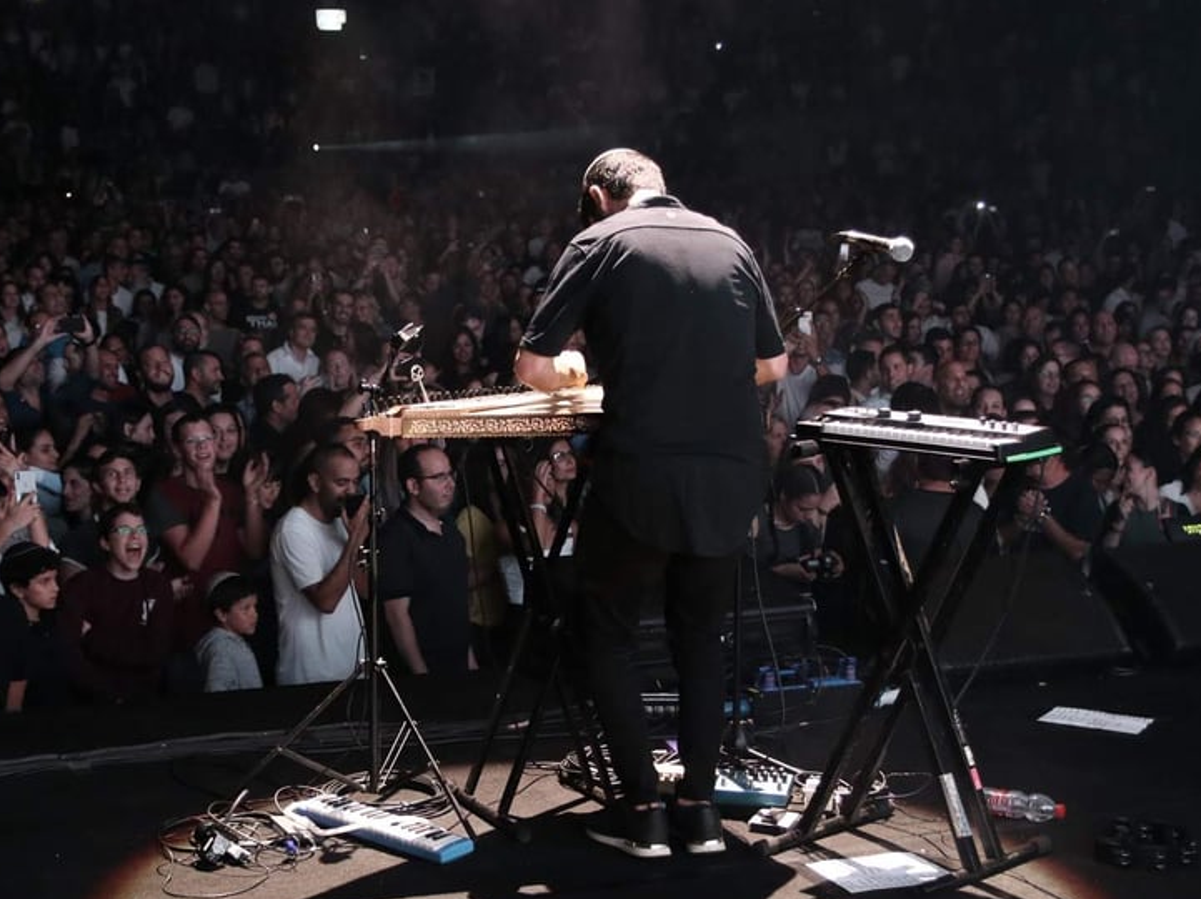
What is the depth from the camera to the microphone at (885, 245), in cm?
289.6
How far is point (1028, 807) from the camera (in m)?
3.375
